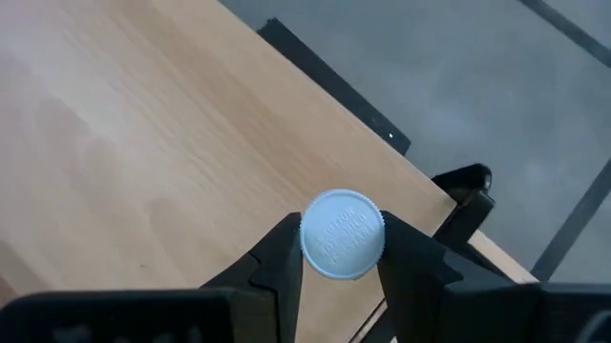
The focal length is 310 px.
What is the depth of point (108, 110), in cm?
19.1
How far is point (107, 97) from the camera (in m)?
0.19
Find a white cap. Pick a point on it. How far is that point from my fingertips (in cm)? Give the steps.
Where the fingertips would meet: pixel (341, 223), depth ≈ 10.9 cm
White cap: pixel (342, 220), depth ≈ 9.1 cm
Ahead = object depth - fingertip depth = 9.1 - 10.9 = -1.8 cm
Right of the fingertips ≈ -0.2 cm
Down from the fingertips ≈ -0.4 cm
Distance = √(ahead² + right² + down²) = √((-1.8)² + (-0.2)² + (-0.4)²) = 1.9 cm
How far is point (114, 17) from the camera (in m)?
0.20
